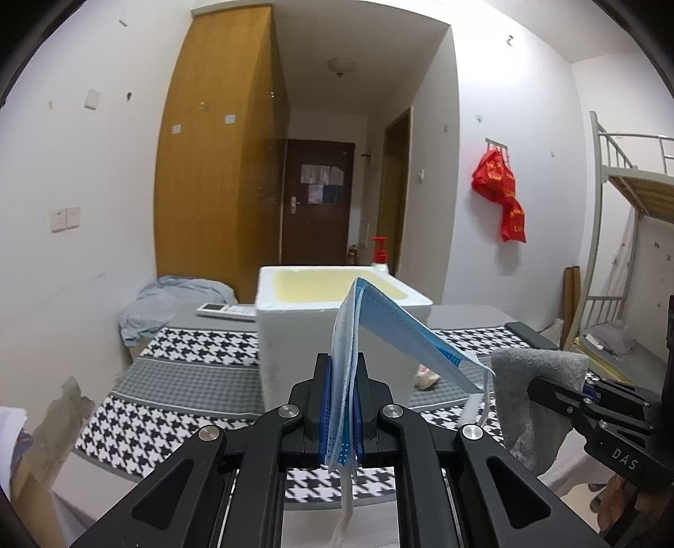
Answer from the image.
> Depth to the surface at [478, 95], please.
It's about 44.6 in away.
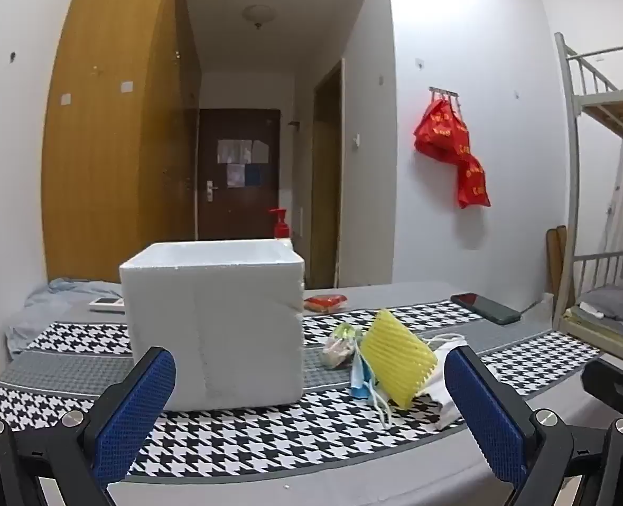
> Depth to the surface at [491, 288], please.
It's about 72.3 in away.
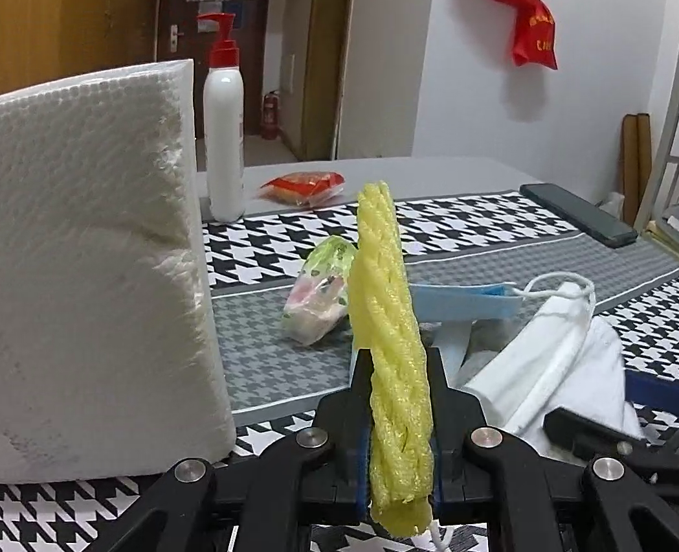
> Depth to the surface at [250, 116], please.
It's about 140.0 in away.
